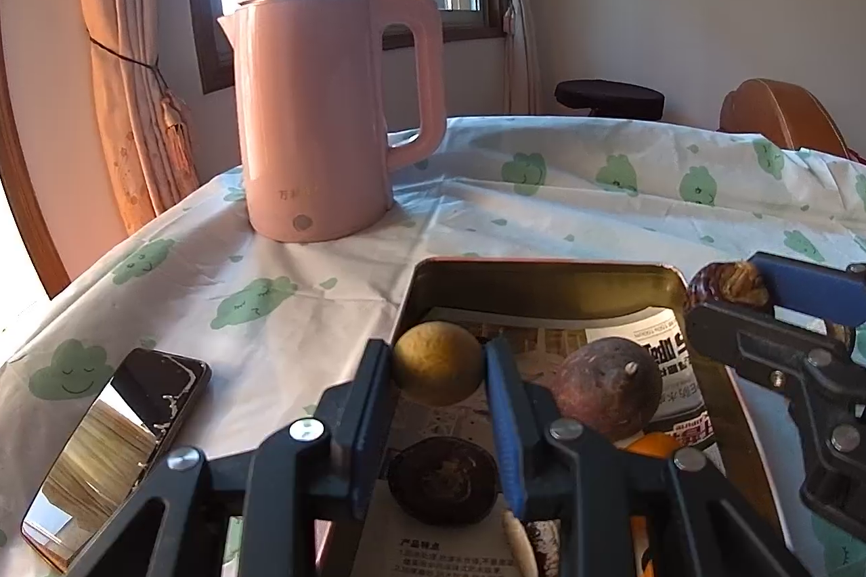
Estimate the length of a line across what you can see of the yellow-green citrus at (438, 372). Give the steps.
Actual size: about 2.5 cm
Edges: (438, 320), (438, 406)
Apparent size = 406 - 320 = 86 px
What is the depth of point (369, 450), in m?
0.079
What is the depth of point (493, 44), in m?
2.055
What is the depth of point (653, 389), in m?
0.147
